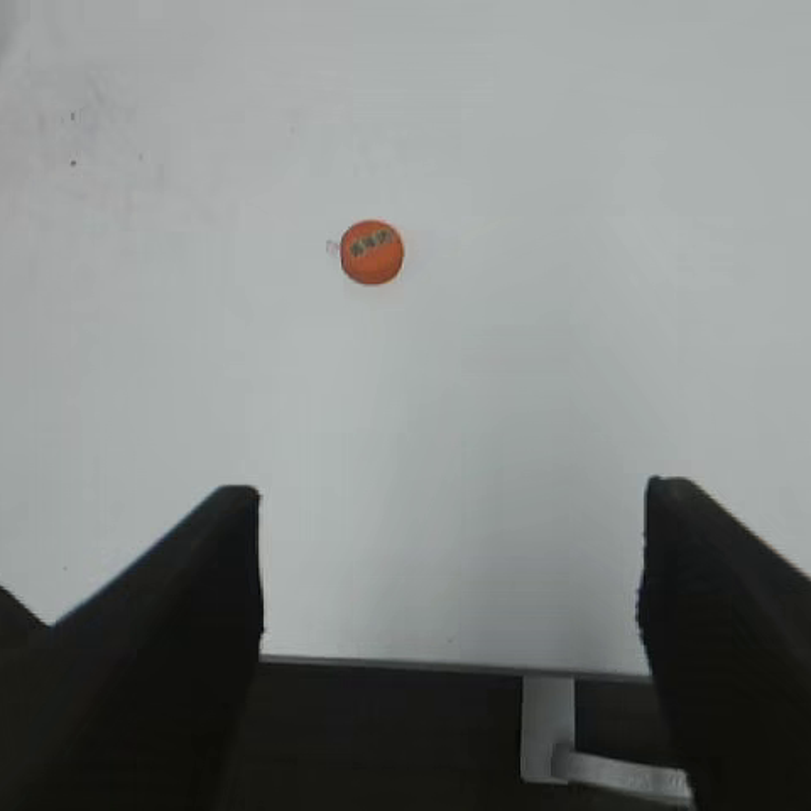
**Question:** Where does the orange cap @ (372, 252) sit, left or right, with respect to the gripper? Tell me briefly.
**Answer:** For the orange cap @ (372, 252), it's left.

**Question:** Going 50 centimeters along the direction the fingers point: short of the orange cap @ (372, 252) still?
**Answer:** No.

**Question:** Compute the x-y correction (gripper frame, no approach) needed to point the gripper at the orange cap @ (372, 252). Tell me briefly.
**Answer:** Move 3.3 centimeters to the left and 3.1 centimeters down.

